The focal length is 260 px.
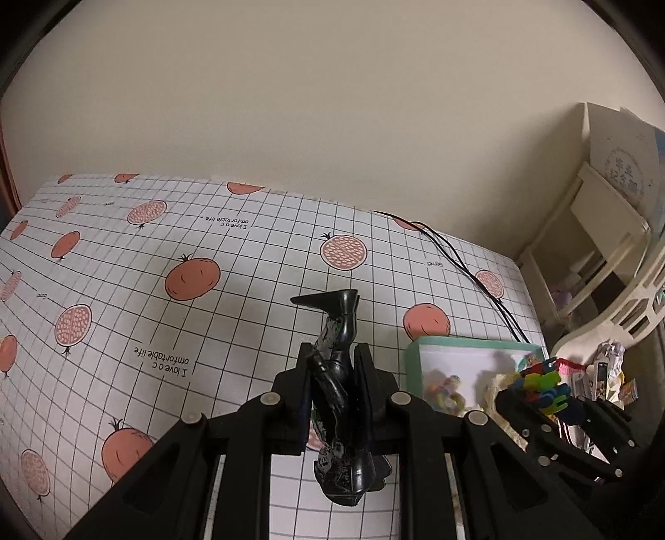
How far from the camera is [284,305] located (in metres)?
0.274

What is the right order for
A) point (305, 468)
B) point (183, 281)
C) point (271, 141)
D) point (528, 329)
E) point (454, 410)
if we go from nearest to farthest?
point (305, 468) < point (454, 410) < point (183, 281) < point (528, 329) < point (271, 141)

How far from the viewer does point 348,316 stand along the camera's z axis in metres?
0.115

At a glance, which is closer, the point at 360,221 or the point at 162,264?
the point at 162,264

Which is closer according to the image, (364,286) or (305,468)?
(305,468)

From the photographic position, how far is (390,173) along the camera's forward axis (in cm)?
42.9

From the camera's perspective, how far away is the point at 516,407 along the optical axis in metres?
0.117

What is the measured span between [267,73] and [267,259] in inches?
12.48

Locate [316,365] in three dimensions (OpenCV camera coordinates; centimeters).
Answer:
(-0.6, 3.1, 9.8)

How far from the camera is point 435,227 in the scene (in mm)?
504

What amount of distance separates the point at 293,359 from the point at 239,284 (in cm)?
10.7

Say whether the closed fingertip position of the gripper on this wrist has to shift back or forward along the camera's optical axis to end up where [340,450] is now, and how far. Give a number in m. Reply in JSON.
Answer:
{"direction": "back", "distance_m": 0.042}

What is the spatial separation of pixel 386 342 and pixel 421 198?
1.055ft

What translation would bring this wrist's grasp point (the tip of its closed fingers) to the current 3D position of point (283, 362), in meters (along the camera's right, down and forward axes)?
(-0.046, 0.038, 0.105)

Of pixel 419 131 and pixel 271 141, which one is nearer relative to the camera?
pixel 419 131

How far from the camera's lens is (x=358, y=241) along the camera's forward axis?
1.191ft

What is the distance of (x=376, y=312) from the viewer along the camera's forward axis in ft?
0.963

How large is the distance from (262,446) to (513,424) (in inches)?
6.21

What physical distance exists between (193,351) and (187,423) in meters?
0.184

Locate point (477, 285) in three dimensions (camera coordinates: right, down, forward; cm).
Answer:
(23.4, 0.0, 36.4)

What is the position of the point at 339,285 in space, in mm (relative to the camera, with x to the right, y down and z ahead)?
(10, -1, 307)

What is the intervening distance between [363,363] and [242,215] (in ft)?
1.047

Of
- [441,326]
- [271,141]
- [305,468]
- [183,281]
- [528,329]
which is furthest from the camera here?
[271,141]

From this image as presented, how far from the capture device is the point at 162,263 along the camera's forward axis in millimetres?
270

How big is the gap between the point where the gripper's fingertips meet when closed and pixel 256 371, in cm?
12.5

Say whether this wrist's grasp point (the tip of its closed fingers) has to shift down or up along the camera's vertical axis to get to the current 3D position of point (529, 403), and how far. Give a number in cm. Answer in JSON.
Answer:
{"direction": "down", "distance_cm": 3.7}

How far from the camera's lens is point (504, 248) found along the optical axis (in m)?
0.507
